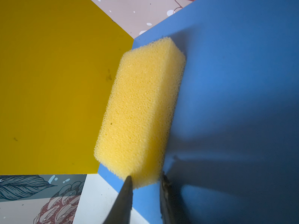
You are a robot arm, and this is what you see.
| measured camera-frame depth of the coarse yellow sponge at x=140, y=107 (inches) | 4 |
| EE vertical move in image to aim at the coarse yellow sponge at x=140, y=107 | up |
